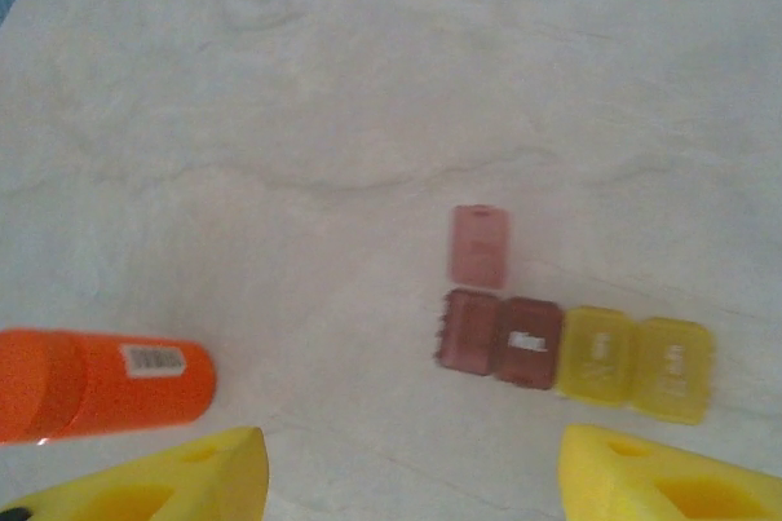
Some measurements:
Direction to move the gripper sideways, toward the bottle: left.
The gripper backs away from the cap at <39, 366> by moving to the right.
